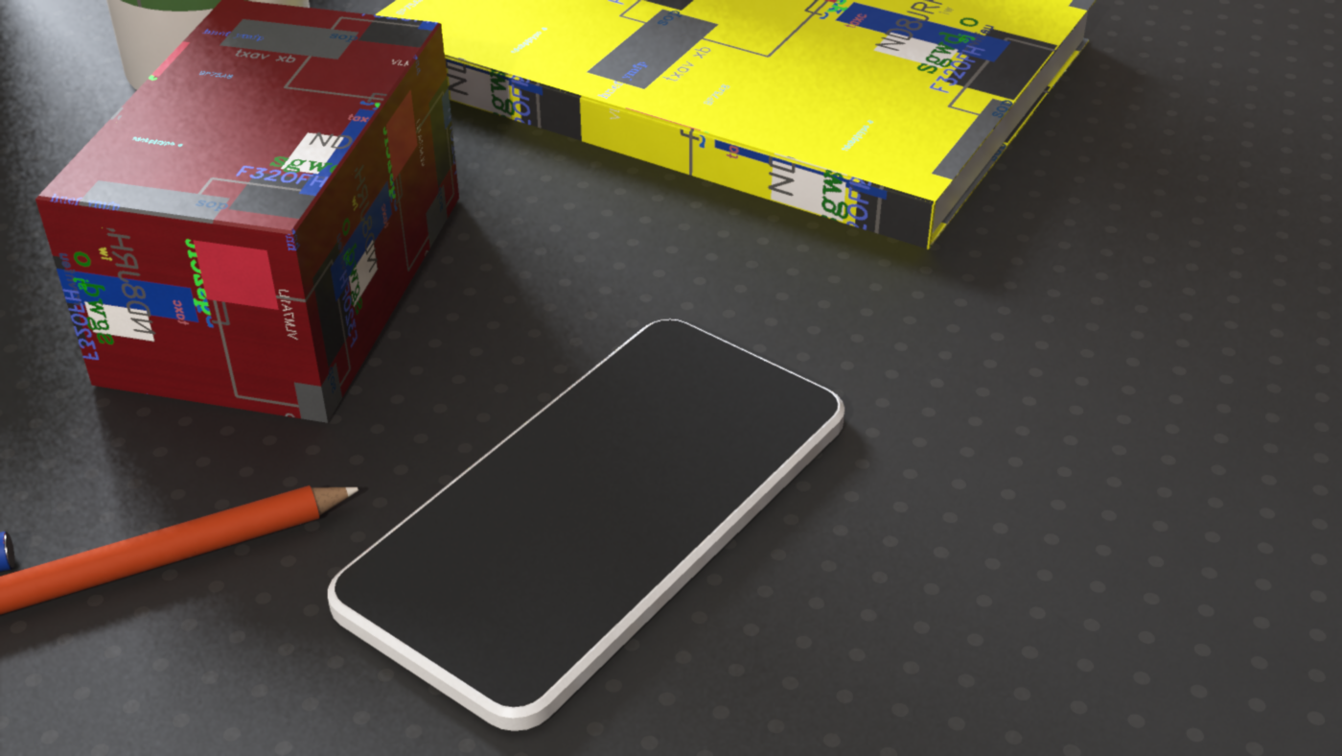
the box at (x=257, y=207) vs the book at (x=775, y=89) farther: The book.
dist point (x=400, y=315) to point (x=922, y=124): 19.8 cm.
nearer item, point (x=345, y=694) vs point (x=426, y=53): Point (x=345, y=694).
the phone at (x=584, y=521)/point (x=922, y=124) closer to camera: The phone at (x=584, y=521).
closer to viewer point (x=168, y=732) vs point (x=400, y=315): Point (x=168, y=732).
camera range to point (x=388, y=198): 51.5 cm.
